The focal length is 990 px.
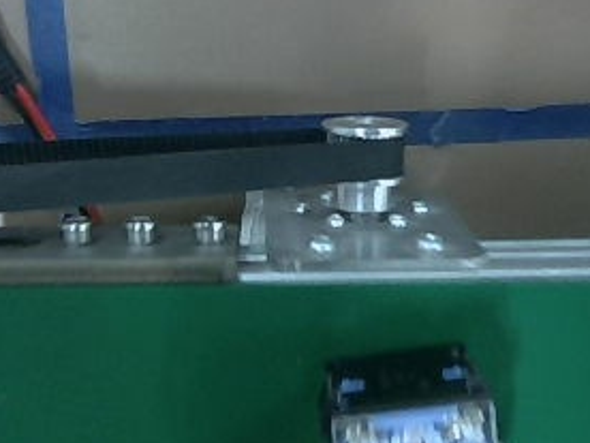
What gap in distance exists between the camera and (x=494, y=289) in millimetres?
216

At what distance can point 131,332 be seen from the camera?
0.702 feet

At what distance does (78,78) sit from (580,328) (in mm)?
146

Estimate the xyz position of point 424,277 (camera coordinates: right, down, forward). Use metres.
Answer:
(0.028, 0.012, 0.214)

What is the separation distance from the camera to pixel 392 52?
0.27 metres

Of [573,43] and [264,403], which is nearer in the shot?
[264,403]

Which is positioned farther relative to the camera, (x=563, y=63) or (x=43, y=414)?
(x=563, y=63)

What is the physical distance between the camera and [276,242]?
224 mm

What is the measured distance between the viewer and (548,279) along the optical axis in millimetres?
215

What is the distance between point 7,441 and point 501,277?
0.11 m

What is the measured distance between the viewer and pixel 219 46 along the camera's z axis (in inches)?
10.55

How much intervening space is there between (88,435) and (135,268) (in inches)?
1.59

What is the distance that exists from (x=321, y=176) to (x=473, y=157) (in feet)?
0.22

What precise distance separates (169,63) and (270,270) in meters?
0.08

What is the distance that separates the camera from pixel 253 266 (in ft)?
0.70

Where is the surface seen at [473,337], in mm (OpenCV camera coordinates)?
(40, 26, 219)

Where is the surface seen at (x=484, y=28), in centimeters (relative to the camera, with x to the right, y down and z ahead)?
(5.2, -5.3, 27.0)

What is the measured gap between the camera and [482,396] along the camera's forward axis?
0.21 meters

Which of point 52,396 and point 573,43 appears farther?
point 573,43

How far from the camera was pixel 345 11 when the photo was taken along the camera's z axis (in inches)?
10.51

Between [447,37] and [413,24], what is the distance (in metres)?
0.01
